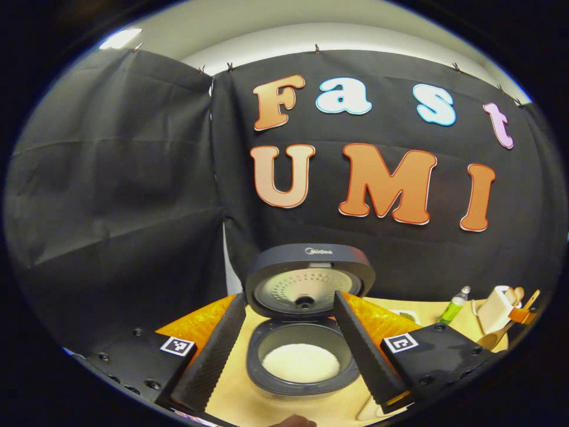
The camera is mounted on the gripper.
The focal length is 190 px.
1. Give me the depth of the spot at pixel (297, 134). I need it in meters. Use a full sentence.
From the lens, the spot at pixel (297, 134) is about 0.766 meters away.
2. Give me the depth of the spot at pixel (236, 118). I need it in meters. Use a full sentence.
From the lens, the spot at pixel (236, 118) is about 0.929 meters away.
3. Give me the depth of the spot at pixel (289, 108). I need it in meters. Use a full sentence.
From the lens, the spot at pixel (289, 108) is about 0.754 meters away.
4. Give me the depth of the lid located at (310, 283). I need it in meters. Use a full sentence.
From the lens, the lid located at (310, 283) is about 0.319 meters away.
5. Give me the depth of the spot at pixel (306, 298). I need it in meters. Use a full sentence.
From the lens, the spot at pixel (306, 298) is about 0.352 meters away.
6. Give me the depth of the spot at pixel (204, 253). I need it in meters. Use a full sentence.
From the lens, the spot at pixel (204, 253) is about 0.932 meters away.
